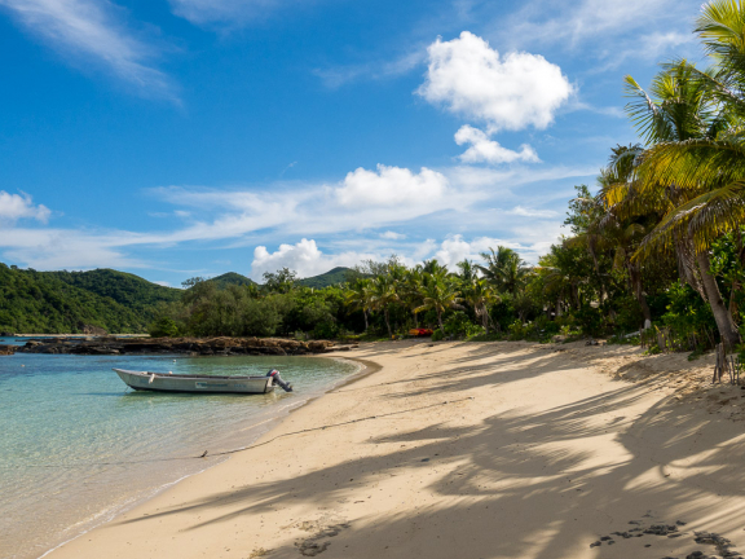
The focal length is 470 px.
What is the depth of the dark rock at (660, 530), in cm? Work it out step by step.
Edge pixels: (642, 531), (678, 531)
Physical size ≈ 25.5 cm
Apparent size = 678 − 642 = 36 px
Distance from the camera = focal length × physical size ÷ apparent size = 470 × 25.5 ÷ 36 = 332.9 cm
